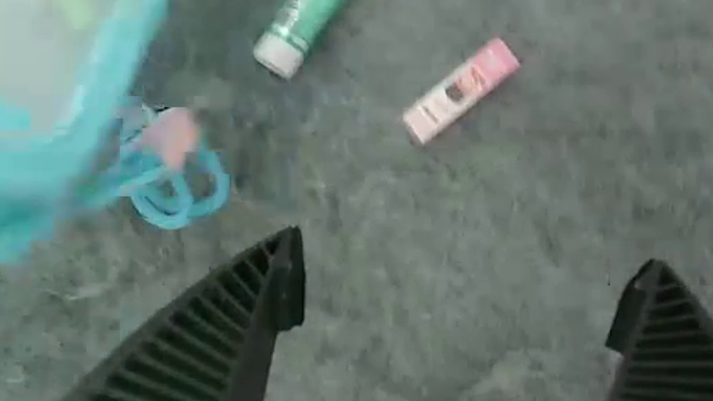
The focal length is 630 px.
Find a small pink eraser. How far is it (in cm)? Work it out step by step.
Pixel: (479, 74)
Edge pixels: (410, 131), (509, 50)
Span in pixels = sqrt((509 - 410)**2 + (131 - 50)**2) = 128 px
Real span ~ 6.2 cm
Distance from the camera = focal length * real span / span in pixels = 630 * 6.2 / 128 = 30.5 cm
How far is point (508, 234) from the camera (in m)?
0.300
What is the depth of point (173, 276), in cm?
28.8
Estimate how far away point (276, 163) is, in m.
0.295
